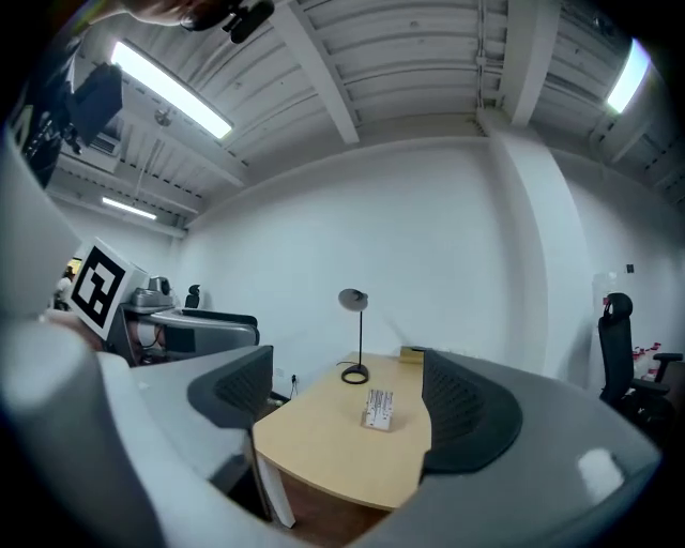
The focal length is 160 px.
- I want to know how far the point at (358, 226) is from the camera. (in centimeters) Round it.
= 135
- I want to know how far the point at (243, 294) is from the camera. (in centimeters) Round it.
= 181
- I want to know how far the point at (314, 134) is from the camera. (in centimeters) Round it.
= 157
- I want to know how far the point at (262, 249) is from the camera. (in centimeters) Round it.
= 177
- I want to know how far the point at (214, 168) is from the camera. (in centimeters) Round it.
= 165
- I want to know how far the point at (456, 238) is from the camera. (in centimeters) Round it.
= 104
